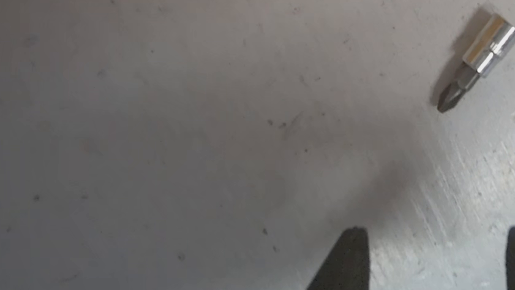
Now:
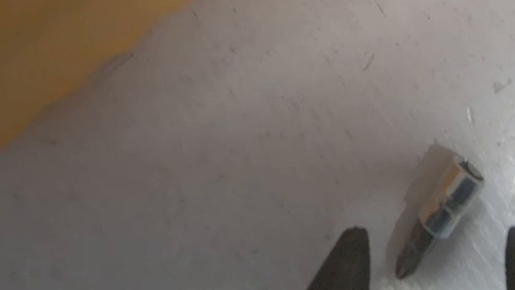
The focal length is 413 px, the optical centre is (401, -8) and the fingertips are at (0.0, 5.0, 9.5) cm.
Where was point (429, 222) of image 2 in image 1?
[473, 61]
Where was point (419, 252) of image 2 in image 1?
[462, 87]
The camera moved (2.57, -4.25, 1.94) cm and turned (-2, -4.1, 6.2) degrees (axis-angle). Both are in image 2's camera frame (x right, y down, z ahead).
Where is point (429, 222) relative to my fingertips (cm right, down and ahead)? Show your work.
Match in image 1: (473, 61)
Lens distortion: small
Without the rotation = (473, 61) rotated by (2, 4.1, -6.2) degrees = (510, 37)
Shift in y = 37 − 222 = -185 px
Pixels from centre = 37 − (-8) = 45 px
Depth = (focal length × move down − pixels from centre × move ahead) / shift = (413 × (-4.25) − 45 × 1.94) / (-185) = (-1755.25 − 87.3) / (-185) = -1842.55 / (-185) = 10.0 cm
Right of the camera ≈ 0.7 cm
Down from the camera ≈ 5.2 cm
Offset = (right, down, depth) − fingertips = (0.7, 5.2, 10.0) − (0.0, 5.0, 9.5) = (0.7, 0.2, 0.5) cm
If I closed now, would that point be between the fingertips? yes
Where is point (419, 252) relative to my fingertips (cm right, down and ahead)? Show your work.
Match in image 1: (462, 87)
Lens distortion: small
Without the rotation = (462, 87) rotated by (2, 4.1, -6.2) degrees = (501, 64)
Shift in y = 64 − 252 = -188 px
Pixels from centre = 64 − (-8) = 72 px
Depth = (focal length × move down − pixels from centre × move ahead) / shift = (413 × (-4.25) − 72 × 1.94) / (-188) = (-1755.25 − 139.68) / (-188) = -1894.93 / (-188) = 10.1 cm
Right of the camera ≈ 0.4 cm
Down from the camera ≈ 6.0 cm
Offset = (right, down, depth) − fingertips = (0.4, 6.0, 10.1) − (0.0, 5.0, 9.5) = (0.4, 1.0, 0.6) cm
If I closed now, would that point be between the fingertips? maybe
